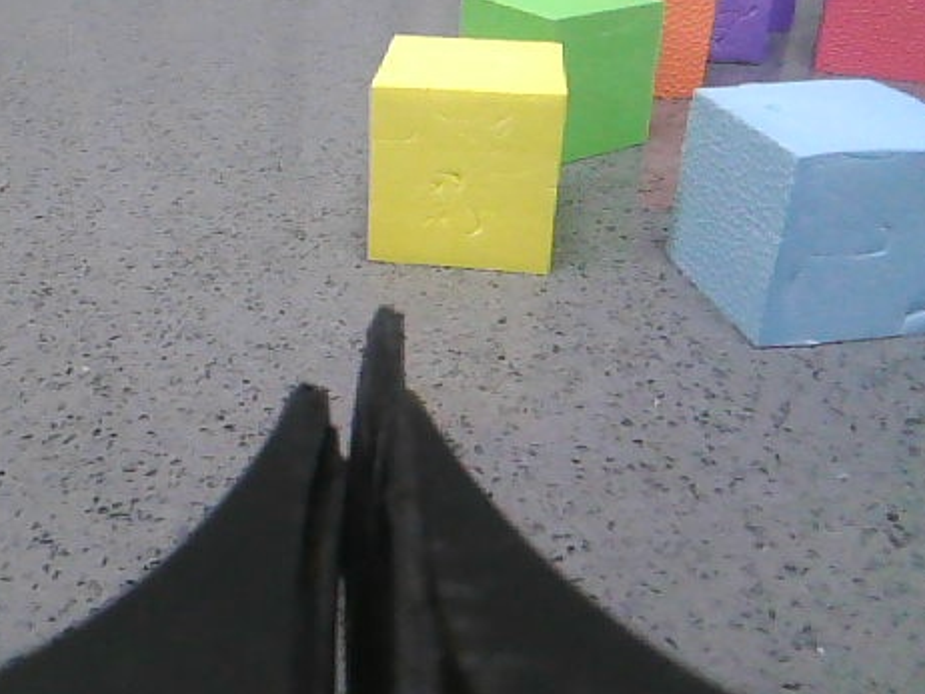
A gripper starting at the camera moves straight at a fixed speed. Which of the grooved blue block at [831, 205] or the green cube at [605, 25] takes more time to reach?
the green cube

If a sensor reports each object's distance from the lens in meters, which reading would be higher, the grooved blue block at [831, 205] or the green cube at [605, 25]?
the green cube

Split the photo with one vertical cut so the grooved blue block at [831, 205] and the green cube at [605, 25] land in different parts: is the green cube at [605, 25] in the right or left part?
left

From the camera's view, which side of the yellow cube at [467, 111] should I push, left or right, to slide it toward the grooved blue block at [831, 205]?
left

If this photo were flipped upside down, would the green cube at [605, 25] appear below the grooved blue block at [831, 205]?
yes

